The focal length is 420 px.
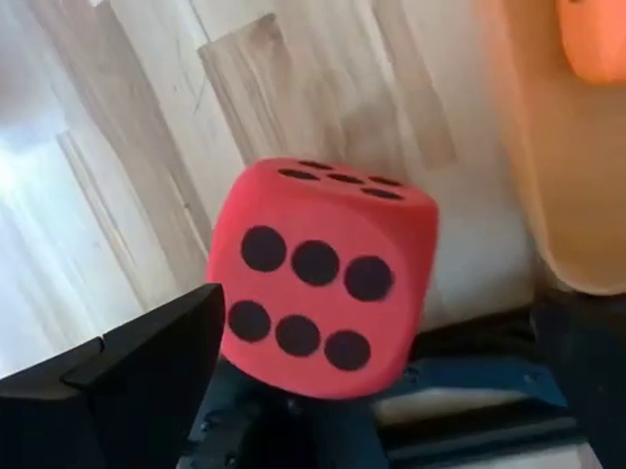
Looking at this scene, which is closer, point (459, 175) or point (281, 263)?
point (281, 263)

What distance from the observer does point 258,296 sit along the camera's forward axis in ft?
0.501

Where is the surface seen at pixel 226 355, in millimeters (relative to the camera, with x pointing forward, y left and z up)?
(162, 33, -46)

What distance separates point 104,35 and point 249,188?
14.4cm

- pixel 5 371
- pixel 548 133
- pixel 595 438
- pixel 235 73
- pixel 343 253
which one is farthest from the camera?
pixel 5 371

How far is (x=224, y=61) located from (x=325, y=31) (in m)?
0.053

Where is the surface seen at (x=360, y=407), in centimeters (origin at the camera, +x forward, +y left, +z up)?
(22.1, -2.5, -9.1)

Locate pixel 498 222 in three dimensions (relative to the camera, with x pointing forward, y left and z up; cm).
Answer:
(20.4, -9.3, 0.6)

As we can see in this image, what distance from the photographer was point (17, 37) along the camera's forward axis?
0.778ft

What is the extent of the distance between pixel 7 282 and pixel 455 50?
301 mm

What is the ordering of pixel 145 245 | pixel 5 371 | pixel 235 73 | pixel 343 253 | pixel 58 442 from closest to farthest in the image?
1. pixel 58 442
2. pixel 343 253
3. pixel 235 73
4. pixel 145 245
5. pixel 5 371

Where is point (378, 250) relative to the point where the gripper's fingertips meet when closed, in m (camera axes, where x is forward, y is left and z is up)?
(0.030, -0.005, 0.015)

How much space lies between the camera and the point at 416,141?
0.204 metres

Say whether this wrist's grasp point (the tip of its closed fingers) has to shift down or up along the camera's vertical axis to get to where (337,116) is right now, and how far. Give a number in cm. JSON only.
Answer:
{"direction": "up", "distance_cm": 7.8}

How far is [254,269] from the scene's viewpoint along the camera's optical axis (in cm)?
15.0

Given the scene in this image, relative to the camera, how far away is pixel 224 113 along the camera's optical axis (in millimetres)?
222

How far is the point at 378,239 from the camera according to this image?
13.8cm

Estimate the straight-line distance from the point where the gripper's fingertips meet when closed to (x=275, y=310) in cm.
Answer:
5.4

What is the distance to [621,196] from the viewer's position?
0.617 feet

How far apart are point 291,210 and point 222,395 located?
0.481ft

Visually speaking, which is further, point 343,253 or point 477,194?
point 477,194

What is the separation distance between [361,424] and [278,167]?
14.5cm

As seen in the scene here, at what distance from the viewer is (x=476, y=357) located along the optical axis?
0.189 meters

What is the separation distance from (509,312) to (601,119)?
102mm

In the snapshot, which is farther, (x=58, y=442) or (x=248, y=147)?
(x=248, y=147)

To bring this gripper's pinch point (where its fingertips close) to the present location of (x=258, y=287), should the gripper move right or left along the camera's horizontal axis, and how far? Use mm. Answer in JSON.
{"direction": "left", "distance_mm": 36}

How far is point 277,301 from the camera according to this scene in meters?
0.151
